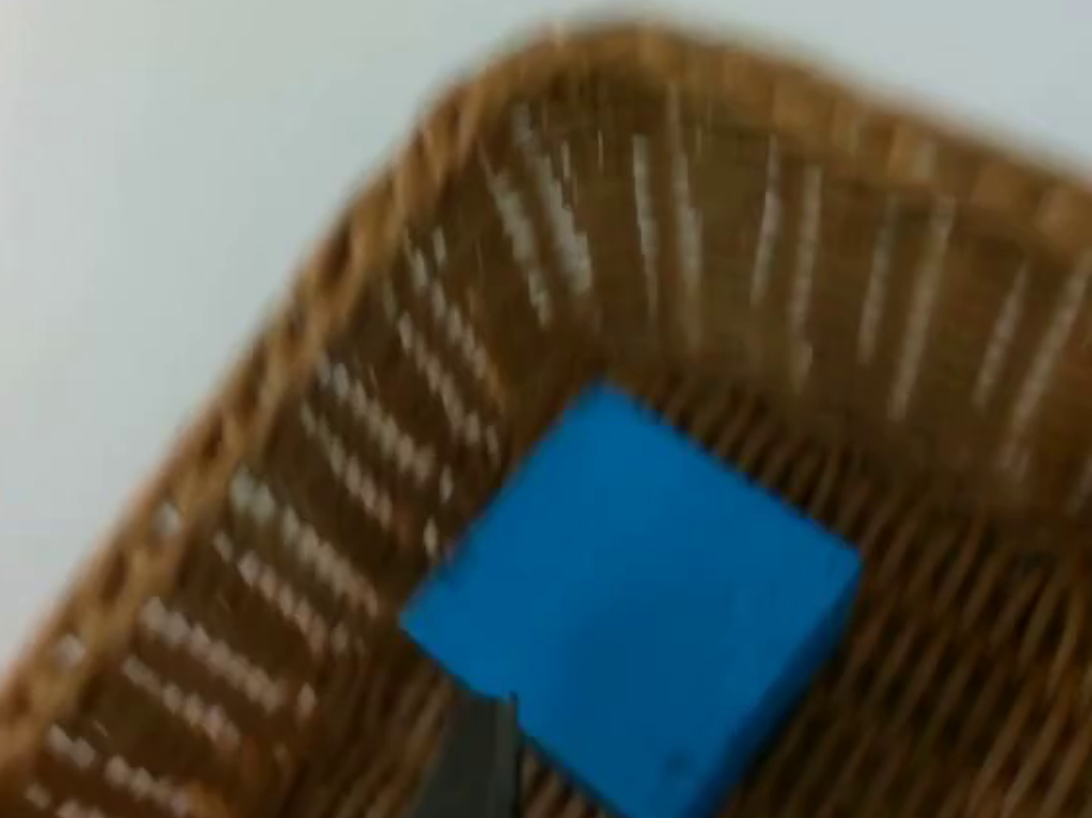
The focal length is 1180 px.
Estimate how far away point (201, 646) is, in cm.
20.5
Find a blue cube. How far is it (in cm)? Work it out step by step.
Pixel: (638, 613)
Opposite edges: (533, 740), (747, 480)
Span in pixels = sqrt((747 - 533)^2 + (740 - 480)^2) = 337 px
Real span ≈ 5.0 cm
Distance = focal length * real span / span in pixels = 1180 * 5.0 / 337 = 17.5 cm
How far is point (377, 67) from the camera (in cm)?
30.4
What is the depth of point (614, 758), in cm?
16.9
